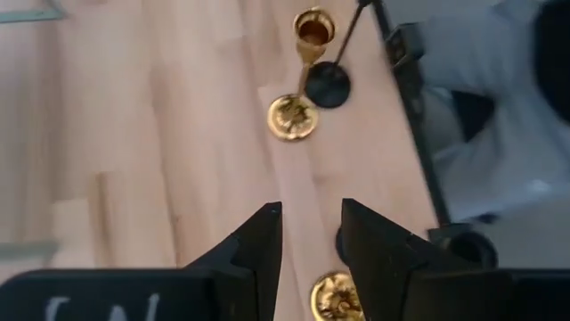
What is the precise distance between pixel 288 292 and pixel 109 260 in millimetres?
214

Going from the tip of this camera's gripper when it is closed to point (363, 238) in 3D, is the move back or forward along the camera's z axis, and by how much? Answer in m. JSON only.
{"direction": "back", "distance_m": 0.027}

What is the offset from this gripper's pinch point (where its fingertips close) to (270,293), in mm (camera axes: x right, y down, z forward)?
(-15, 16, -32)

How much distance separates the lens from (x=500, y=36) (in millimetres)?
689

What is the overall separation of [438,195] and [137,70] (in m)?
0.44

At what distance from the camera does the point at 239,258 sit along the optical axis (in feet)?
0.20

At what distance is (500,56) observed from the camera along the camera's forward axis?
68.0 cm

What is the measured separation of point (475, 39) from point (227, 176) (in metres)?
0.69

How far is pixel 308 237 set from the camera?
36.2 centimetres

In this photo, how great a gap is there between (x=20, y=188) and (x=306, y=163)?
0.35 meters

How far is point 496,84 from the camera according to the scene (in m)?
0.67

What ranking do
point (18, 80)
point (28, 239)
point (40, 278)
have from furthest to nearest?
point (18, 80) → point (28, 239) → point (40, 278)

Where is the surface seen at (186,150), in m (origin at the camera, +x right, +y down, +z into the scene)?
(-0.129, -0.017, 0.369)

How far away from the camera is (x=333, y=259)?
0.36 m

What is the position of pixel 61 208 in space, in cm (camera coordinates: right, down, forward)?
(-27.1, 5.4, 34.2)

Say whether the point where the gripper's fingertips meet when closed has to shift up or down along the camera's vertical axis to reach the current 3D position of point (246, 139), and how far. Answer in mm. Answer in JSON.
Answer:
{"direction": "up", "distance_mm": 50}

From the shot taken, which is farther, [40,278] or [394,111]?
[394,111]

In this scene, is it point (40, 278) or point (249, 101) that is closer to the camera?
point (40, 278)

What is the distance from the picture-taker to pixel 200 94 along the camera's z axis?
0.39 meters

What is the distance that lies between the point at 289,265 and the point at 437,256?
30.9 cm

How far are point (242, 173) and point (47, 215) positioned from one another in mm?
235

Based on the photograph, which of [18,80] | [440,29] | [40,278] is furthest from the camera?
[440,29]

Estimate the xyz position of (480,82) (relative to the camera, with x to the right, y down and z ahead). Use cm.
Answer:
(45.3, -18.9, 67.0)

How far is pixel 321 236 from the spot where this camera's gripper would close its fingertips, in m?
0.27

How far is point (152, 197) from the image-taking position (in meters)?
0.35

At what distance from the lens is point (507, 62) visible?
2.225 feet

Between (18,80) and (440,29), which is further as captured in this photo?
(440,29)
